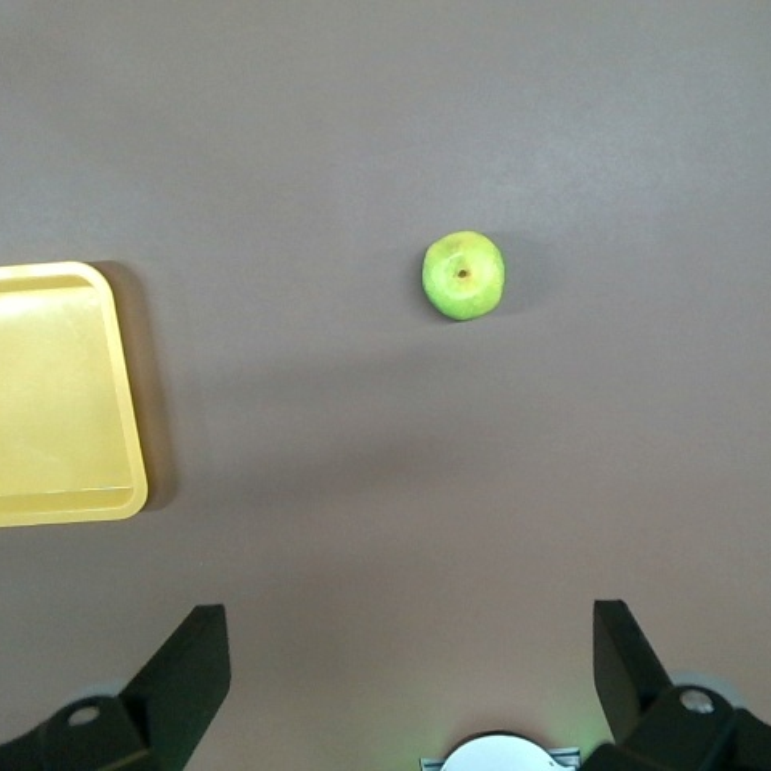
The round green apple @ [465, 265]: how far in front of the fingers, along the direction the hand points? 39.3 cm
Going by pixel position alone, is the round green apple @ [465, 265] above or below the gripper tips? above
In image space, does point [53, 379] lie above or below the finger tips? above
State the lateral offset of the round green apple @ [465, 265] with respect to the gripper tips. right 2.6 cm
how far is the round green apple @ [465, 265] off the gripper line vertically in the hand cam up 12.1 cm
